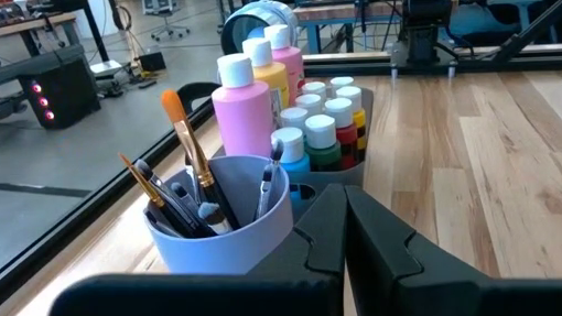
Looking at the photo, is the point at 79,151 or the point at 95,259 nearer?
the point at 95,259

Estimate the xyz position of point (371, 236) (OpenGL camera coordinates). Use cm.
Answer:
(1.9, -1.6, -7.2)

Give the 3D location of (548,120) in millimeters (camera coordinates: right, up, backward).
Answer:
(369, 51, -457)

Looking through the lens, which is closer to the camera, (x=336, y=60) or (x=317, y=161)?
(x=317, y=161)

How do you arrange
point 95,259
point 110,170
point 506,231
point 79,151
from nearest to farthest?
point 506,231 < point 95,259 < point 110,170 < point 79,151

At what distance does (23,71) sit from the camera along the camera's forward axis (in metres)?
3.108

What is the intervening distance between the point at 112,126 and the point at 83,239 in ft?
10.048

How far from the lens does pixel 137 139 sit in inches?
112.48

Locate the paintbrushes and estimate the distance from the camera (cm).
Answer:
(181, 194), 19.8 cm

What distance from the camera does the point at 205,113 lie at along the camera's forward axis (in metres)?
0.634

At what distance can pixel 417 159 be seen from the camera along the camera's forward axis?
0.428 meters

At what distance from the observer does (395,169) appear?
1.368 ft

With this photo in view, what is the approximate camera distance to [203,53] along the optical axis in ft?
16.677

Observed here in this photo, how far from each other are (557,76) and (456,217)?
17.99 inches

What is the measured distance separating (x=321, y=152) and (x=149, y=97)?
3757mm

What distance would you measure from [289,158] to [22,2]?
3.955m

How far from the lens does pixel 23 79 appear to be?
10.289 feet

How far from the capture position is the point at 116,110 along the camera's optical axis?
3548mm
